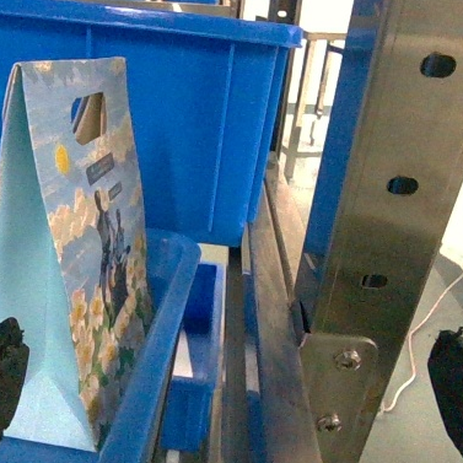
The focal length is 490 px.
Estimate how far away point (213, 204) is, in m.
0.38
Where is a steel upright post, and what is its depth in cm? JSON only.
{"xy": [396, 204], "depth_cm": 20.7}
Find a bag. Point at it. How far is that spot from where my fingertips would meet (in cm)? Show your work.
Where the fingertips would meet: at (228, 337), depth ≈ 10.1 cm
Bag: at (70, 276), depth ≈ 18.6 cm
Forward = object depth − fingertip depth = 18.6 − 10.1 = 8.5 cm
Right of the fingertips ≈ -5.2 cm
Down from the fingertips ≈ -0.4 cm
Distance = √(forward² + right² + down²) = √(8.5² + (-5.2)² + (-0.4)²) = 10.0 cm
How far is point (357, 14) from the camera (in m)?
0.20
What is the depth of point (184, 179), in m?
0.38
